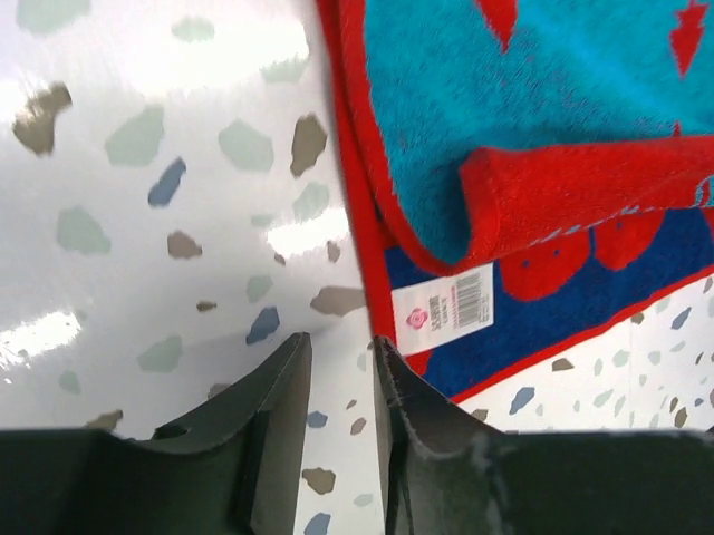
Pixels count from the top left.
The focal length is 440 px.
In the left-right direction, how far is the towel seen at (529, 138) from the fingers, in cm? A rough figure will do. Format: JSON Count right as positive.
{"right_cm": 8}

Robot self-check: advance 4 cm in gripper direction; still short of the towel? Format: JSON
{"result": true}

